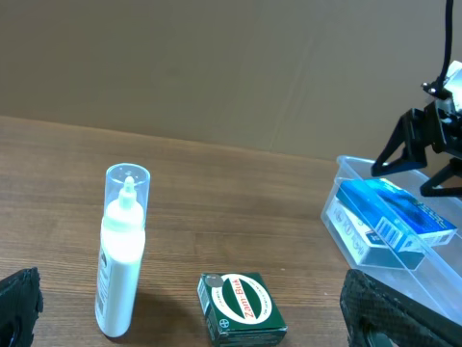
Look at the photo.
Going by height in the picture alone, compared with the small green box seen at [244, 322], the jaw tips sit higher.
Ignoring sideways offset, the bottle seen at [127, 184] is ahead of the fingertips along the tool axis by 0.101 meters.
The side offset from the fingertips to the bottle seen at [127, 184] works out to 0.040 meters left.
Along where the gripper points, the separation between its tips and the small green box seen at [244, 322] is 0.109 meters.
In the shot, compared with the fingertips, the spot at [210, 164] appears higher.
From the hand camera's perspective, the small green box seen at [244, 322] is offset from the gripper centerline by 0.153 meters down.
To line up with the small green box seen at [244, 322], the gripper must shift right.
